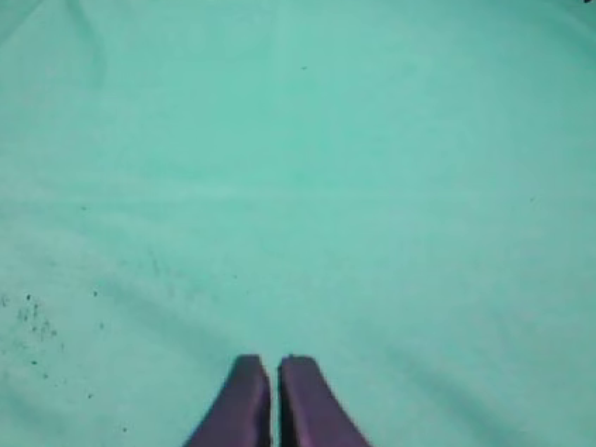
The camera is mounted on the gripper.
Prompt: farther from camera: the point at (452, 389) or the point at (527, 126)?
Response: point at (527, 126)

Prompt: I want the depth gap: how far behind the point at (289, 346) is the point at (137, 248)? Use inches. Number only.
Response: 2.1

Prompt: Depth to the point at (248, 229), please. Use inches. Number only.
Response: 14.1

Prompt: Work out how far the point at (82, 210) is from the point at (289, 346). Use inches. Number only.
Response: 6.0

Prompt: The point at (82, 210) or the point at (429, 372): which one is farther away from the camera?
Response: point at (82, 210)

